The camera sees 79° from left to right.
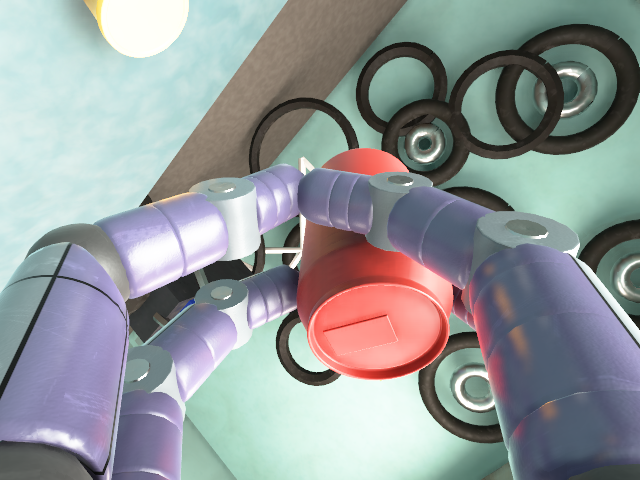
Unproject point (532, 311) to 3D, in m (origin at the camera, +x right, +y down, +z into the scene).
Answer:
(0.034, 0.012, 0.063)

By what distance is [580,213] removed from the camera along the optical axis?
8.524 feet

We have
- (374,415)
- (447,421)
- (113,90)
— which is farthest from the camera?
(374,415)

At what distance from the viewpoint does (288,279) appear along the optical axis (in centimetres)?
15.3

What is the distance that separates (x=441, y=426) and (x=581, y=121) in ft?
7.966

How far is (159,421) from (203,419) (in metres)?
4.258

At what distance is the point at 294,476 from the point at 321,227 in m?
4.030

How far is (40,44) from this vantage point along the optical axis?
0.427 m

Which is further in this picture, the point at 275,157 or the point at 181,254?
the point at 275,157

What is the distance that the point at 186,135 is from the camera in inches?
28.91

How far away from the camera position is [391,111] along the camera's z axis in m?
2.939

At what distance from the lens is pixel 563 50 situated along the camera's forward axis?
253.9 centimetres

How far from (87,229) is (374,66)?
3.007 metres

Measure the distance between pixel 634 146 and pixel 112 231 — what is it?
3193 millimetres

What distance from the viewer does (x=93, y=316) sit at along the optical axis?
0.214 feet

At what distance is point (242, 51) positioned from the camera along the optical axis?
668 millimetres

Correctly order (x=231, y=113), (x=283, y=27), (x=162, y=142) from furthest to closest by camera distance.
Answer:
1. (x=231, y=113)
2. (x=283, y=27)
3. (x=162, y=142)

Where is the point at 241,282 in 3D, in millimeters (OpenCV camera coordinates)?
(-30, 16, 148)

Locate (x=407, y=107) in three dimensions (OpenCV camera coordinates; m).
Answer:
(0.612, -0.927, 2.707)

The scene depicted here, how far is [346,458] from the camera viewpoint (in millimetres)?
3352

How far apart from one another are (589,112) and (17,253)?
3064mm

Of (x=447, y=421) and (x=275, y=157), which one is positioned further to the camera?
(x=275, y=157)

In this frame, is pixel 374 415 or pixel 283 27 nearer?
pixel 283 27
